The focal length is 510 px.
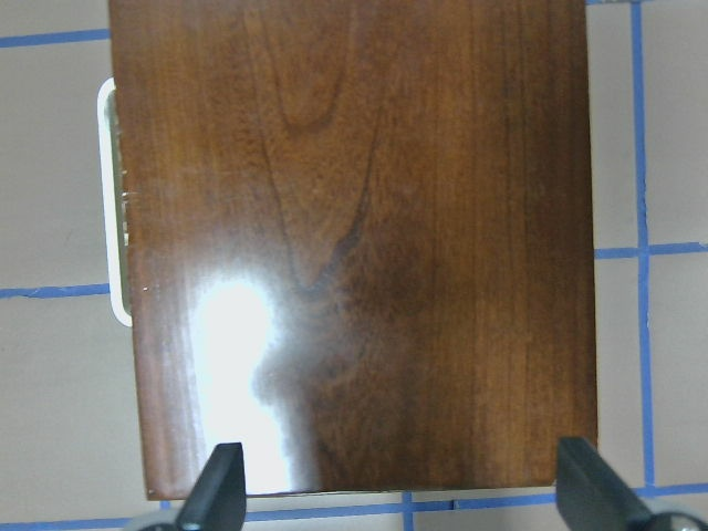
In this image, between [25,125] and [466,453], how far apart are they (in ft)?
1.617

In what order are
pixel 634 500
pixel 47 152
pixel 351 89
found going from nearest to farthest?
pixel 634 500
pixel 351 89
pixel 47 152

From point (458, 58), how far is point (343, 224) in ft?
0.353

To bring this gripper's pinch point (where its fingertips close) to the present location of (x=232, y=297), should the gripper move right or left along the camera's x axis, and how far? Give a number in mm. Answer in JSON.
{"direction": "left", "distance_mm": 81}

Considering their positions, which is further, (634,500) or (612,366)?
(612,366)

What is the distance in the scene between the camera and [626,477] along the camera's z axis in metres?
0.515

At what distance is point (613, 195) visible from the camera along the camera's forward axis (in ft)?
1.632

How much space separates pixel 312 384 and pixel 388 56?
18.2cm

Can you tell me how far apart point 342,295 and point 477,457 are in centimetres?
11.7

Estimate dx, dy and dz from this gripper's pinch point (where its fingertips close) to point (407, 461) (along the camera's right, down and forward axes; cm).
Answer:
(1.5, 5.1, 12.3)

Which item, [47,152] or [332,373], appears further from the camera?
[47,152]

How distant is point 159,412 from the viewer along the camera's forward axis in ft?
0.934

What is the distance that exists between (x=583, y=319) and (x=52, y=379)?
0.488m

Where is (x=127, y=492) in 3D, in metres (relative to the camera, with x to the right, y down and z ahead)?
(-0.230, 0.227, 0.508)

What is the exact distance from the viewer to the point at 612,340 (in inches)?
19.92

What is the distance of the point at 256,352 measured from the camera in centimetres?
28.3

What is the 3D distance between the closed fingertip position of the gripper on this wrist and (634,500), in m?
0.069

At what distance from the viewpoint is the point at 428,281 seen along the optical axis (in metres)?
0.278

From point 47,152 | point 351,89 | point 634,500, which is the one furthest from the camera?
point 47,152

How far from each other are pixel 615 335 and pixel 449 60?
358mm

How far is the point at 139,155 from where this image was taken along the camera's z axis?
0.909ft

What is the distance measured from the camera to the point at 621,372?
0.508 metres

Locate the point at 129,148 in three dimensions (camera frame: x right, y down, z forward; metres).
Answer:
(-0.124, -0.063, 0.277)

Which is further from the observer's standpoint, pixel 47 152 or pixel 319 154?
pixel 47 152

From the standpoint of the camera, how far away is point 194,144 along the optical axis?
10.91 inches

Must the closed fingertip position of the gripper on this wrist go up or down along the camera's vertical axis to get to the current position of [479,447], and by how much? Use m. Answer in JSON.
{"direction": "down", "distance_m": 0.043}

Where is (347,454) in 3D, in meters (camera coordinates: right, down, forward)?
(-0.006, 0.105, 0.284)
